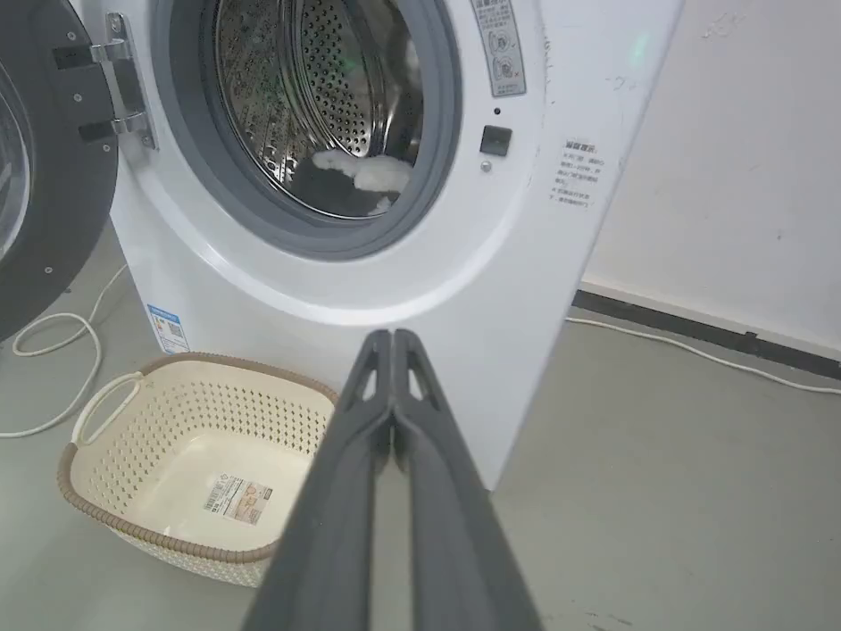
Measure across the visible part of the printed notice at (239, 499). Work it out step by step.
True span ≈ 8.2 cm
Opposite edges: (210, 490), (264, 507)
Apparent span = √((264 − 210)² + (507 − 490)²) = 57 px
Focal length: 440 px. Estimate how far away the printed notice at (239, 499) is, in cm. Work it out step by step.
Depth = focal length × true span / apparent span = 440 × 8.2 / 57 = 63.3 cm
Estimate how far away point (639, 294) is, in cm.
90.4
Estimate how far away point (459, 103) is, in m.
0.359
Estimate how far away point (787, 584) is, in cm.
53.8
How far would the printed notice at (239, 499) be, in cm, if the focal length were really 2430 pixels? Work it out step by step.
Depth = focal length × true span / apparent span = 2430 × 8.2 / 57 = 349.6 cm
